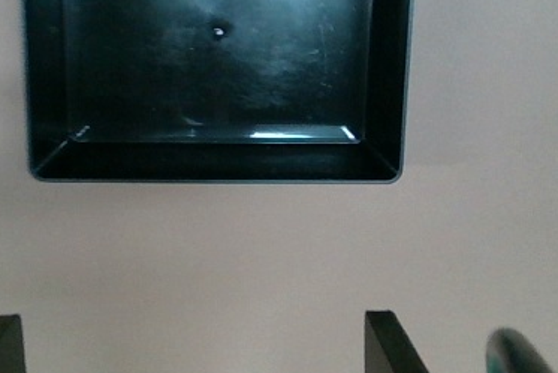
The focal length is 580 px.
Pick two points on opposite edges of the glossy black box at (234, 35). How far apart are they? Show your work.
Physical span ≈ 33.2 cm
Opposite edges: (26, 32), (409, 39)
Span in the image = √((409 − 26)² + (39 − 32)²) = 383 px
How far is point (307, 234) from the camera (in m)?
0.619
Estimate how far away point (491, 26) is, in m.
0.578
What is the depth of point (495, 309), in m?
0.637
